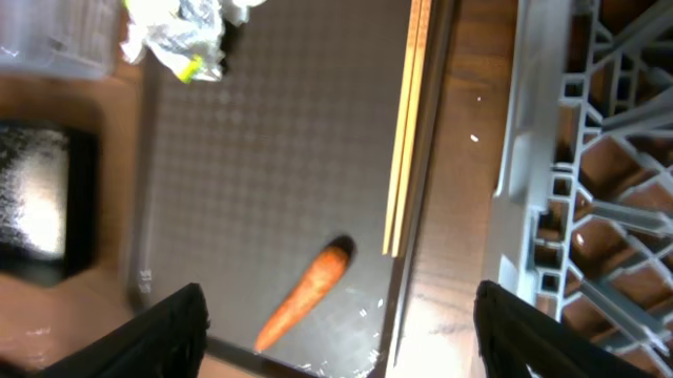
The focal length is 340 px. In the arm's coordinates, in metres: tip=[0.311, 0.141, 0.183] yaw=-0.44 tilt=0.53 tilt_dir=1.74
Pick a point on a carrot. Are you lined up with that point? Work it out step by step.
Carrot: pixel (326, 271)
Where the gripper would land: (410, 231)
Error right in the picture ≈ -0.065 m
Error up in the picture ≈ -0.034 m
Picture right, in the arm's axes = (cos(yaw), sin(yaw)) = (cos(-0.44), sin(-0.44)) = (0.905, -0.426)
Picture up, in the arm's axes = (-sin(yaw), cos(yaw)) = (0.426, 0.905)
Move = error right * picture right + error up * picture up = -0.065 * (0.905, -0.426) + (-0.034) * (0.426, 0.905) = (-0.073, -0.003) m
New position = tip + move = (0.311, 0.141) + (-0.073, -0.003) = (0.238, 0.138) m
Distance to move = sqrt((-0.073)^2 + (-0.003)^2) = 0.073 m
Lined up (within 0.02 m)? 0.073 >= 0.02, so no
